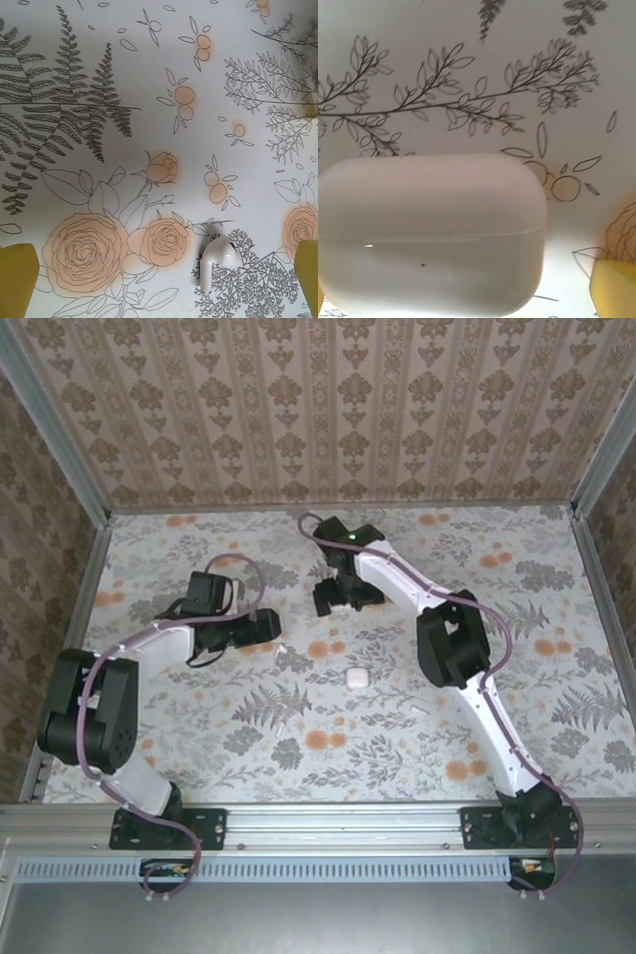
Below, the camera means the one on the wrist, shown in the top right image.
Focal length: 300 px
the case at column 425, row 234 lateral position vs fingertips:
left: 0.8 centimeters
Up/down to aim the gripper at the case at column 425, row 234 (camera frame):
up
